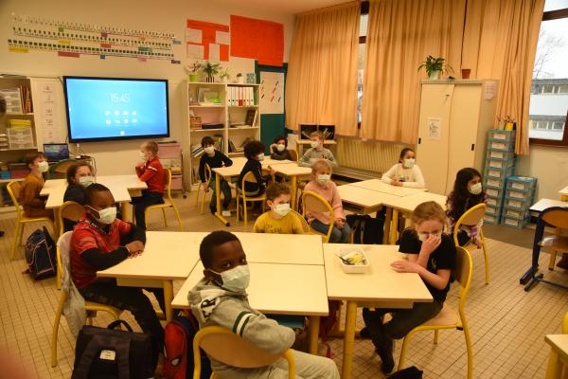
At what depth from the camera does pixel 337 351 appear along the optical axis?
251cm

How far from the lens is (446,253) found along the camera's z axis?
2.11 m

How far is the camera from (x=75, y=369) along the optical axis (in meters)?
1.85

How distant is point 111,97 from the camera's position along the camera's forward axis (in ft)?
18.7

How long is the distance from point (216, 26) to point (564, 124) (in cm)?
525

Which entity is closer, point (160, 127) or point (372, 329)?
point (372, 329)

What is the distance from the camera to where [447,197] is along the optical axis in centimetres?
354

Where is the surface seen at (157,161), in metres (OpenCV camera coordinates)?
(-1.36, -0.30, 4.28)

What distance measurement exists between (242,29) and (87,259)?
5.88 m

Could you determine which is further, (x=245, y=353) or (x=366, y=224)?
(x=366, y=224)

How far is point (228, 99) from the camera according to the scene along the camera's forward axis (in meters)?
6.68

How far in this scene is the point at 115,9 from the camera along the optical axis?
5641 millimetres

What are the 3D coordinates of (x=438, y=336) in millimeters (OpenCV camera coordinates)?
(1045, 994, 2695)

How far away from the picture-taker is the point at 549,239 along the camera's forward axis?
3.47 m

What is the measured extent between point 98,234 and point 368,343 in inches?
71.1

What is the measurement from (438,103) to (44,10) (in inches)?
206

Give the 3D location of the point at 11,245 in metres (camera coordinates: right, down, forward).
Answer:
(-2.83, 0.59, 4.15)

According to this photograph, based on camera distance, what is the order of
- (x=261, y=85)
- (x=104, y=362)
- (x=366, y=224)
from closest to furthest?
1. (x=104, y=362)
2. (x=366, y=224)
3. (x=261, y=85)

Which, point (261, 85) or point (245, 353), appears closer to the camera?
point (245, 353)

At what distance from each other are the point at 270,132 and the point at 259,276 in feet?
19.9

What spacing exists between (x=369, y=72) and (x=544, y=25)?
242 centimetres

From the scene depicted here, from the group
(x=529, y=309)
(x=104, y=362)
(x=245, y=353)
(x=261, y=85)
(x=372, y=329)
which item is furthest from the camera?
(x=261, y=85)

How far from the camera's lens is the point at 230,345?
4.65ft
